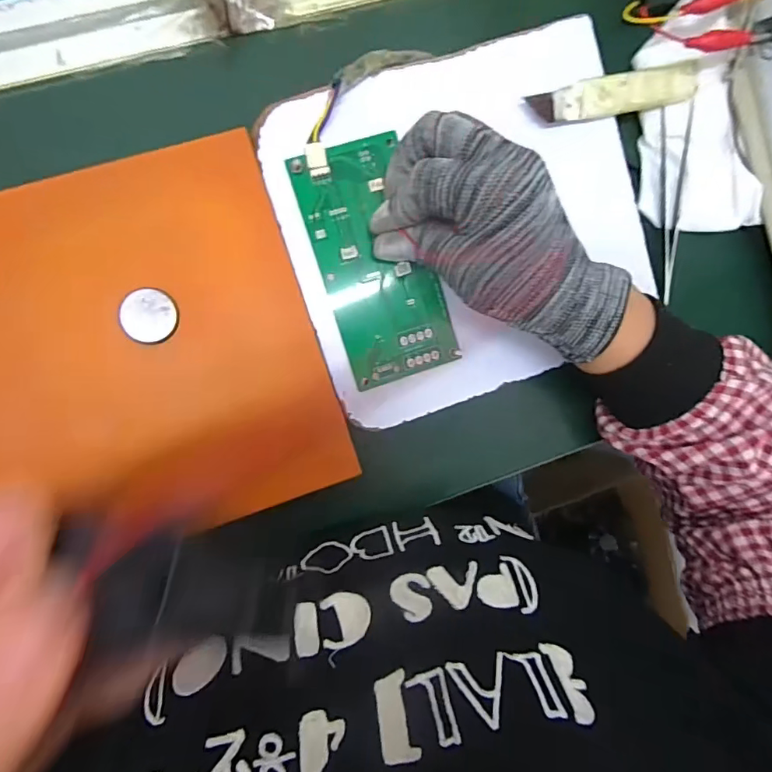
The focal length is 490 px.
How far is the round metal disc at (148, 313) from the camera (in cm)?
26.2
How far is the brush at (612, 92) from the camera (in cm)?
29.3
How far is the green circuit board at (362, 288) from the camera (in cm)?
28.2
